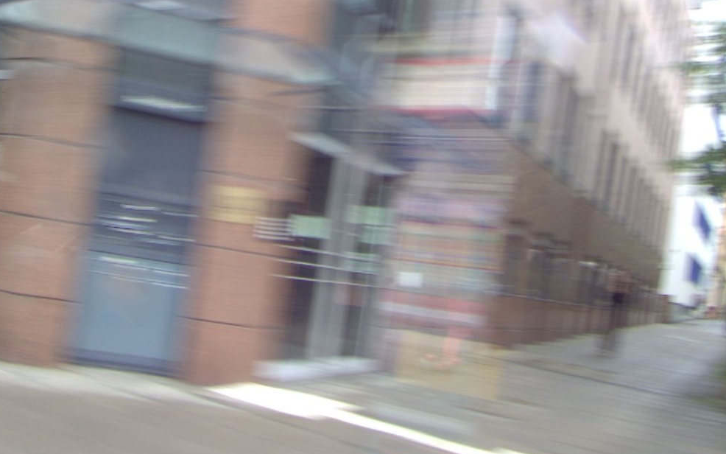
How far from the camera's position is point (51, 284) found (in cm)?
616

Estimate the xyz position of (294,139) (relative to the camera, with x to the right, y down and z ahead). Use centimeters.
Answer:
(-67, -81, 703)

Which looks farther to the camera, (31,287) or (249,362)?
(249,362)

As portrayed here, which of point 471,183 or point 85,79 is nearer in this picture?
point 471,183

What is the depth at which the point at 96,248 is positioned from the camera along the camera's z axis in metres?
6.41

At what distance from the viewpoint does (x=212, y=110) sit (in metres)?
6.64

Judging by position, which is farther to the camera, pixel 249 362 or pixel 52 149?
pixel 249 362

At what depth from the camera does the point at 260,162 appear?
671 centimetres

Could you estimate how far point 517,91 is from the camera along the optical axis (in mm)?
2429

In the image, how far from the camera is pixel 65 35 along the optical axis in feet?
18.8

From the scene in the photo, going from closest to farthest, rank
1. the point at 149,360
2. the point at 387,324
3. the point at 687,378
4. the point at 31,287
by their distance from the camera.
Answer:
the point at 31,287
the point at 149,360
the point at 387,324
the point at 687,378

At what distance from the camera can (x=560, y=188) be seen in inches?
634

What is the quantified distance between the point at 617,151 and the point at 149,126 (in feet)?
56.9

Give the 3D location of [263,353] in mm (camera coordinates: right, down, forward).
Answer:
(-962, 1175, 6942)

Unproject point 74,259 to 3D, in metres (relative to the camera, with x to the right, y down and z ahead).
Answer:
(-2.55, 0.28, 6.23)

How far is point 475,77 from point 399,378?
705cm

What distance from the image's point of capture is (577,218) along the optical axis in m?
17.9

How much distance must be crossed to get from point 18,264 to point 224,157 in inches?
79.6

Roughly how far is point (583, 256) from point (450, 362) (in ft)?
56.6

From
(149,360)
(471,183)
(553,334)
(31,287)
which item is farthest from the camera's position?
(553,334)

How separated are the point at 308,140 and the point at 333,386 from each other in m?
2.59

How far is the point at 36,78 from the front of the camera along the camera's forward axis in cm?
616

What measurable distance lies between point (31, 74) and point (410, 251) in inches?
200
